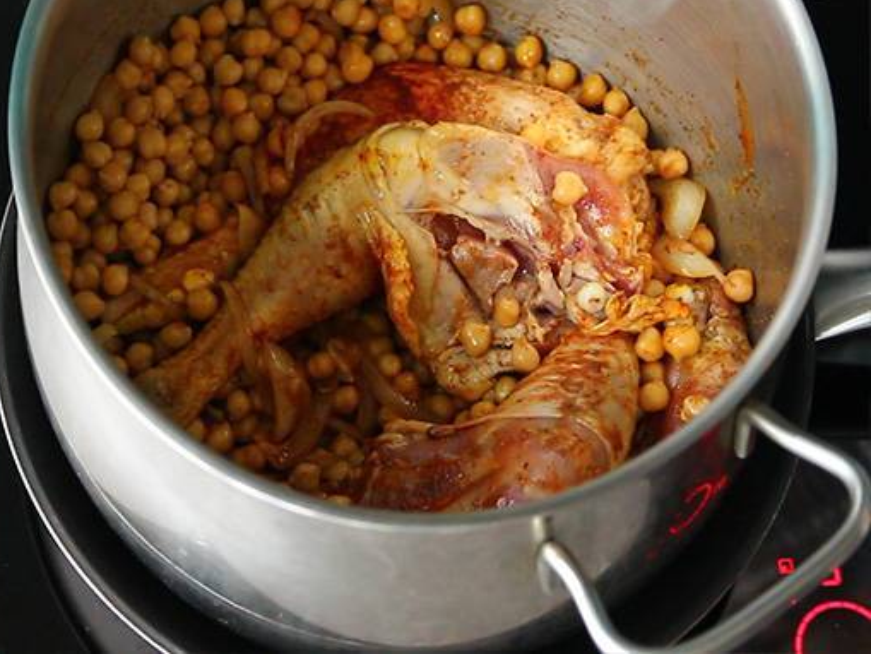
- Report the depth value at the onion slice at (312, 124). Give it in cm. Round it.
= 72
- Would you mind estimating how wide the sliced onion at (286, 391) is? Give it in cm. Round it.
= 1
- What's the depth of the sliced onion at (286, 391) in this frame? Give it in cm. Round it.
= 69
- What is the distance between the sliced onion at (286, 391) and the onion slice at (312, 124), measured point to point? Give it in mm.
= 90
